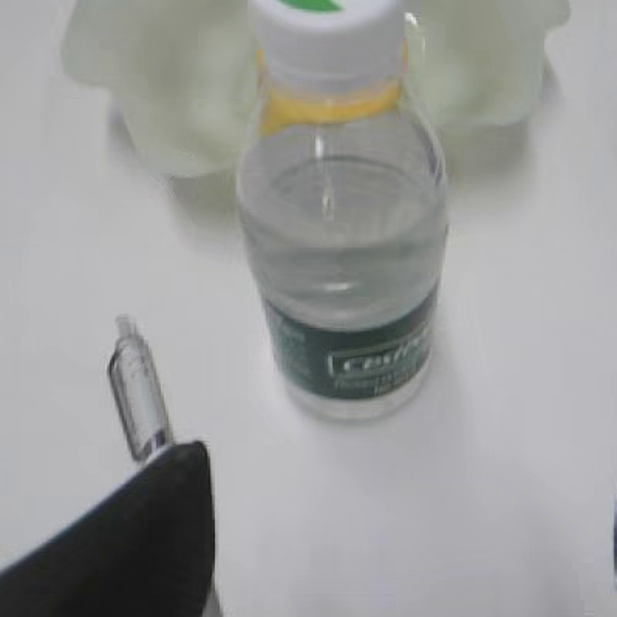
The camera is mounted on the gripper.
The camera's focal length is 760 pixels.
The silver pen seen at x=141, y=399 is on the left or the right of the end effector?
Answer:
Left
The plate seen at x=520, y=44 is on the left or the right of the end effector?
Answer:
Right
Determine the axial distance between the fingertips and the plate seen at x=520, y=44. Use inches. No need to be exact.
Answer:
Roughly 10 inches
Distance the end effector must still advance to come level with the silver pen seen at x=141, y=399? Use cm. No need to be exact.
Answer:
Roughly 14 centimetres
